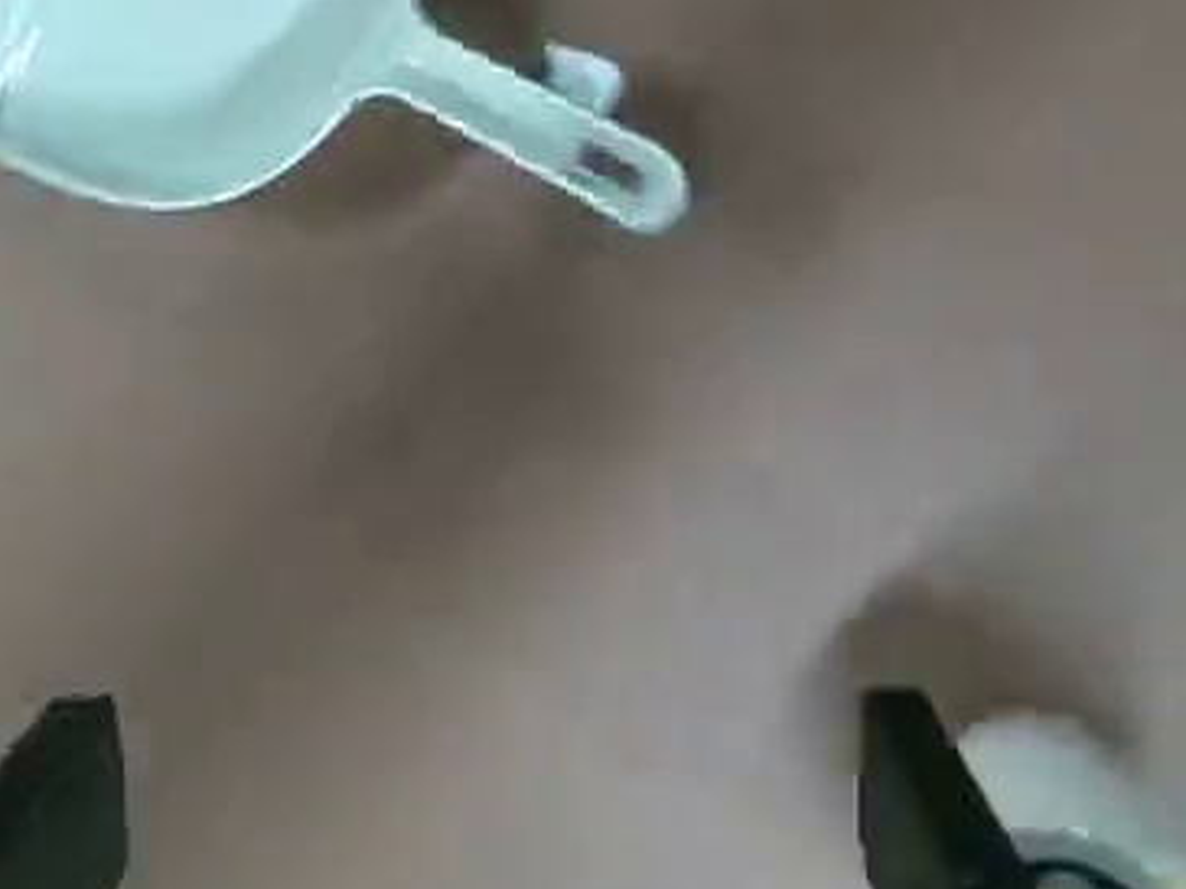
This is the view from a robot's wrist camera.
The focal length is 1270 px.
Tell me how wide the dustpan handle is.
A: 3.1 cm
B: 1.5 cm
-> A: 3.1 cm
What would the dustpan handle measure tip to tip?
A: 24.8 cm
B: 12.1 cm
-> B: 12.1 cm
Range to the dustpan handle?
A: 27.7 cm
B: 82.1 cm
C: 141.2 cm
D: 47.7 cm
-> D: 47.7 cm
